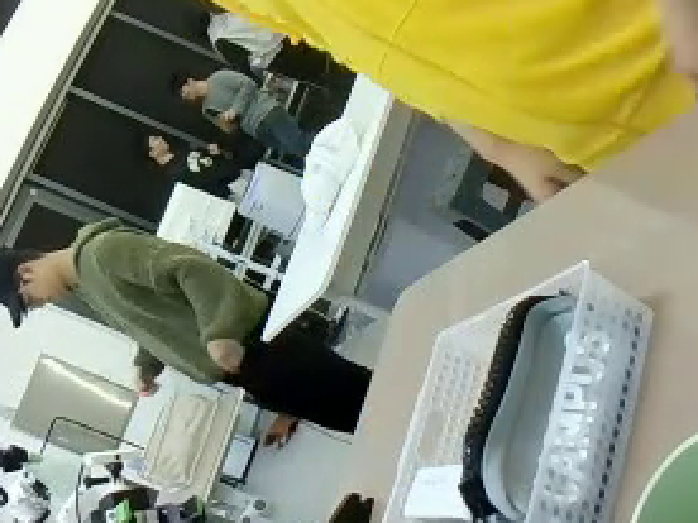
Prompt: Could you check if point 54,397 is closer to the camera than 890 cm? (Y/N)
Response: Y

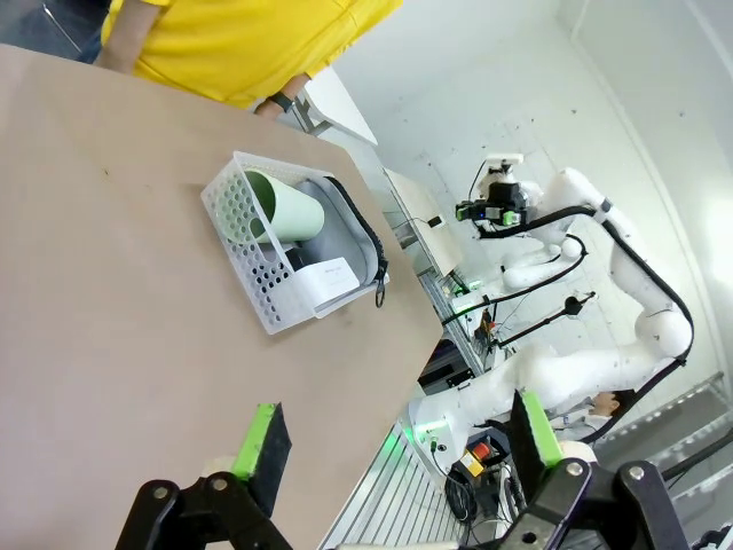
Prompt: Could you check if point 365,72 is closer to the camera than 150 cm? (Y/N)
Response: N

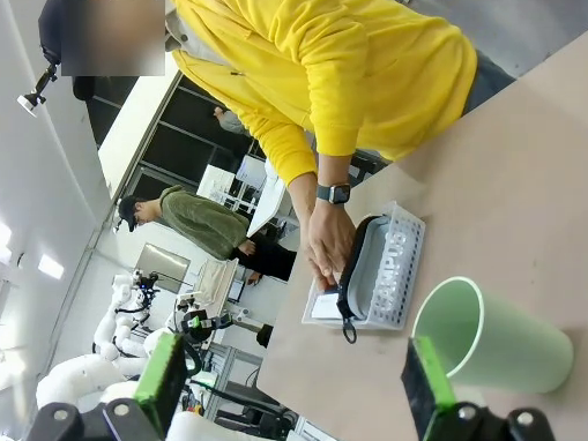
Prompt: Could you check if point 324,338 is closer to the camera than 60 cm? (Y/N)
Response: N

